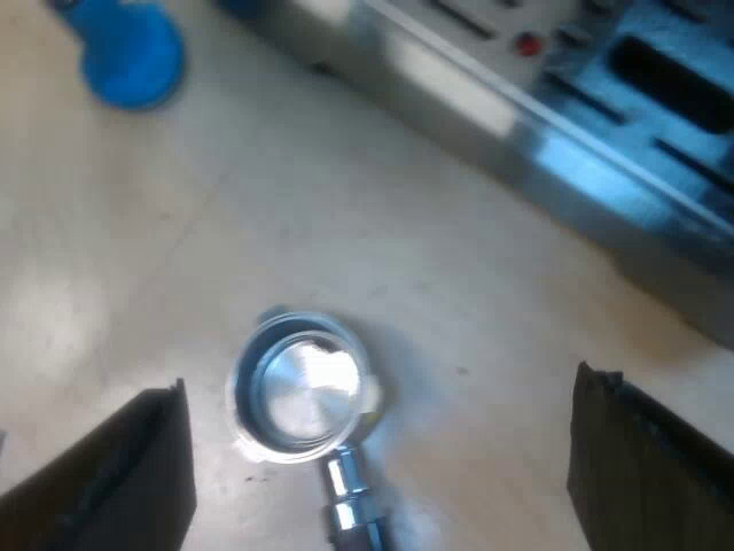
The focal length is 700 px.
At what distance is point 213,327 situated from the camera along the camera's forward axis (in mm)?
327

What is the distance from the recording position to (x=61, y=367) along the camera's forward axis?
33.1cm

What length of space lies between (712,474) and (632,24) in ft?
0.770

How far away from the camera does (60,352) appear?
0.332 metres

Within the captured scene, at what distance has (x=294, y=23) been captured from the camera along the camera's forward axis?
11.96 inches

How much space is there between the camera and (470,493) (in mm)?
305

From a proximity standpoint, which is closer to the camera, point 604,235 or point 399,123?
point 604,235

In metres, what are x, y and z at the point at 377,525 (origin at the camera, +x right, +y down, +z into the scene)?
(0.000, 0.101, 0.300)

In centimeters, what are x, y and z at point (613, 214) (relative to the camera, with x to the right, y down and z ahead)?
(8.9, -2.8, 26.7)

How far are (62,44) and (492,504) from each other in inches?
11.98

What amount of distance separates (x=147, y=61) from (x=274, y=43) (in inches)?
2.35

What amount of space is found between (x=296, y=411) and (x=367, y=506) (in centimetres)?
5.3

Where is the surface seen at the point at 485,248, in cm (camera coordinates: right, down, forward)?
(5.0, -1.8, 31.9)

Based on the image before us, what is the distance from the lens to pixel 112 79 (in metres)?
0.331

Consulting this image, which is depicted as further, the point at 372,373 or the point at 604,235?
the point at 372,373

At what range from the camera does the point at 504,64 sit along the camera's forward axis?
0.893 ft

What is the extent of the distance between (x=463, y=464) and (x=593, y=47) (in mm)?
179

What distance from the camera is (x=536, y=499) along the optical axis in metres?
0.302

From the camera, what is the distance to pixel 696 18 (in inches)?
10.52

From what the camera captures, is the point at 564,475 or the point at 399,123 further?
the point at 399,123

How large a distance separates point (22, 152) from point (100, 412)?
0.135 m
